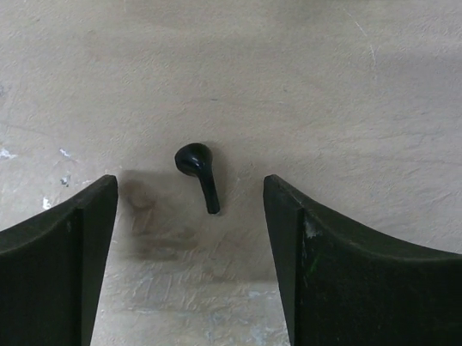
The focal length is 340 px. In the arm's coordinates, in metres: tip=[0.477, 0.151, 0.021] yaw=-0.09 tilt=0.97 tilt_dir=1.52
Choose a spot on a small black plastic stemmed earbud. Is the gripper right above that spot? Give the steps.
Small black plastic stemmed earbud: pixel (193, 157)
Going straight down, the gripper lands at: (191, 182)
Error right in the picture ≈ 0.002 m
Error up in the picture ≈ 0.011 m
Picture right, in the arm's axes = (cos(yaw), sin(yaw)) = (cos(-0.09), sin(-0.09)) = (0.996, -0.090)
Picture up, in the arm's axes = (-sin(yaw), cos(yaw)) = (0.090, 0.996)
Move = error right × picture right + error up × picture up = 0.002 × (0.996, -0.090) + 0.011 × (0.090, 0.996) = (0.003, 0.011) m
Goal = tip + move = (0.477, 0.151) + (0.003, 0.011) = (0.480, 0.162) m
Length of the move = √(0.003² + 0.011²) = 0.011 m
Lined up (within 0.02 m)? 0.011 < 0.02, so yes
